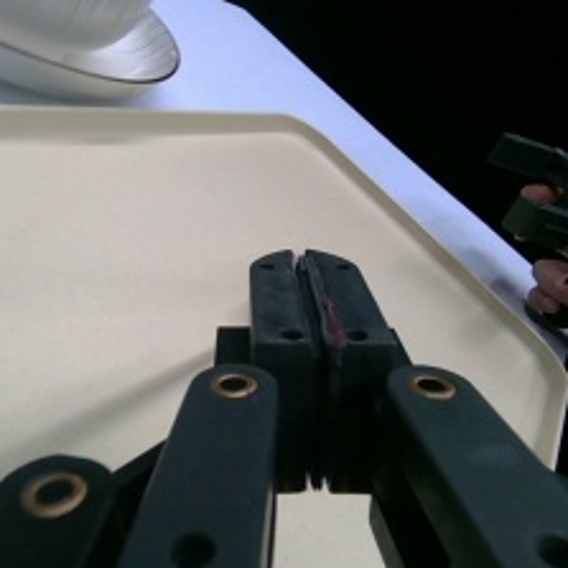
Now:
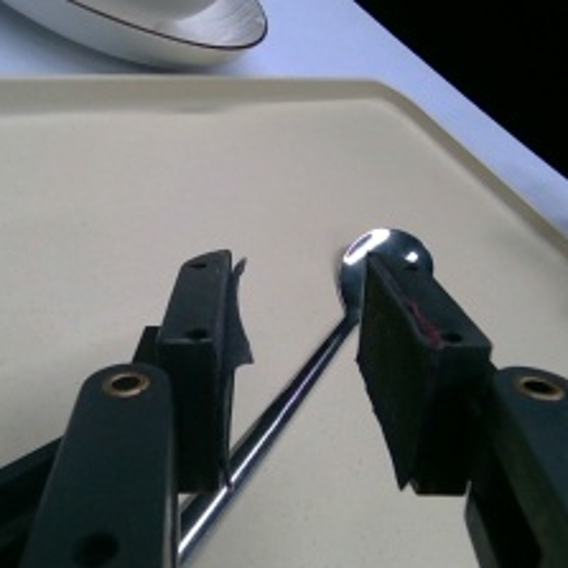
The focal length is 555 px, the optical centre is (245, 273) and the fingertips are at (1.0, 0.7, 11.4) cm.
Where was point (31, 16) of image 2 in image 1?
out of view
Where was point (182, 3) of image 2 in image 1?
[90, 36]
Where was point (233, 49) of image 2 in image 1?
[142, 83]
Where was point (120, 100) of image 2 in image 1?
[23, 131]
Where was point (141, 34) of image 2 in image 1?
[46, 66]
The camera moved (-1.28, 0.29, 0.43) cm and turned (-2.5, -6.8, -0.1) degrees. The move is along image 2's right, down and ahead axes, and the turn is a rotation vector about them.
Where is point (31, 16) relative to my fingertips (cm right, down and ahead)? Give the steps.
In image 1: out of view, so can't triangulate
Depth by eye ≈ 23.5 cm
Right of the camera = (x - centre x) × depth / focal length = (31 - 245) × 23.5 / 555 = -9.1 cm
Down from the camera = (y - centre y) × depth / focal length = (16 - 273) × 23.5 / 555 = -10.9 cm
Offset = (right, down, depth) - fingertips = (-9.1, -10.9, 23.5) - (1.0, 0.7, 11.4) = (-10.1, -11.6, 12.1) cm
Between the fingers? no
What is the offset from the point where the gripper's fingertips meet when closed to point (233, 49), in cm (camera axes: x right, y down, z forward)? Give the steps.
In image 1: (142, 83)
Lens distortion: small
With the camera's turn undone = (142, 83) rotated by (2.5, 6.8, 0.1) degrees = (208, 58)
Disparity in x = 208 - 233 = -25 px
Pixels from centre = 208 - 245 = -37 px
Depth = (focal length × move right - pixels from centre × move ahead) / disparity = (555 × (-1.28) - (-37) × 0.43) / (-25) = (-710.4 - (-15.91)) / (-25) = -694.49 / (-25) = 27.8 cm
Right of the camera = (x - centre x) × depth / focal length = (233 - 245) × 27.8 / 555 = -0.6 cm
Down from the camera = (y - centre y) × depth / focal length = (49 - 273) × 27.8 / 555 = -11.2 cm
Offset = (right, down, depth) - fingertips = (-0.6, -11.2, 27.8) - (1.0, 0.7, 11.4) = (-1.6, -11.9, 16.4) cm
Between the fingers? no
